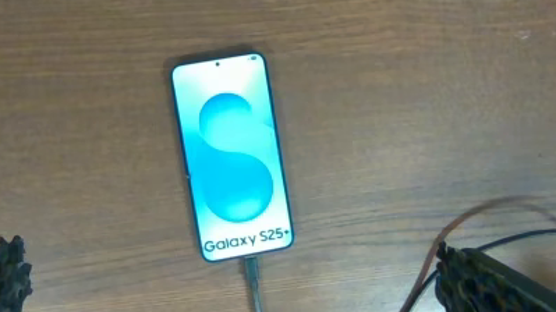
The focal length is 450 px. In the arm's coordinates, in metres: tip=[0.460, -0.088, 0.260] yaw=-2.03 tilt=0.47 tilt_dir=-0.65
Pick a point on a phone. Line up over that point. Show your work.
Phone: pixel (220, 85)
Going straight down, the gripper lands at: (207, 152)
Offset right in the picture: about 0.010 m
Offset up in the picture: about 0.052 m
Picture right, in the arm's axes = (cos(yaw), sin(yaw)) = (cos(-2.03), sin(-2.03)) = (-0.443, -0.896)
Picture up, in the arm's axes = (-sin(yaw), cos(yaw)) = (0.896, -0.443)
Move = offset right * picture right + offset up * picture up = 0.010 * (-0.443, -0.896) + 0.052 * (0.896, -0.443) = (0.042, -0.032) m
Target = tip + move = (0.460, -0.088) + (0.042, -0.032) = (0.502, -0.120) m
Distance to move = sqrt(0.042^2 + (-0.032)^2) = 0.053 m
Lined up before the move (within 0.02 m)? 0.053 >= 0.02, so no
